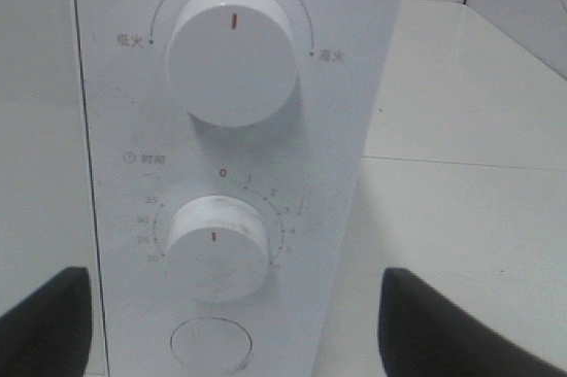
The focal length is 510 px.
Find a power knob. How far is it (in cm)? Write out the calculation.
Pixel: (232, 56)
Edges: (166, 55), (294, 55)
Size in the image = 294 - 166 = 128 px
True size ≈ 3.5 cm
Distance from the camera = focal length * true size / size in the image = 510 * 3.5 / 128 = 13.9 cm
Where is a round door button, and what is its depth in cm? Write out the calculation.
Pixel: (208, 346)
Edges: (171, 345), (252, 345)
Size in the image = 252 - 171 = 81 px
True size ≈ 3.6 cm
Distance from the camera = focal length * true size / size in the image = 510 * 3.6 / 81 = 22.7 cm
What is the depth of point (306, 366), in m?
0.236
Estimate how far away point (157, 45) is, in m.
0.156
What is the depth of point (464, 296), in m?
0.336
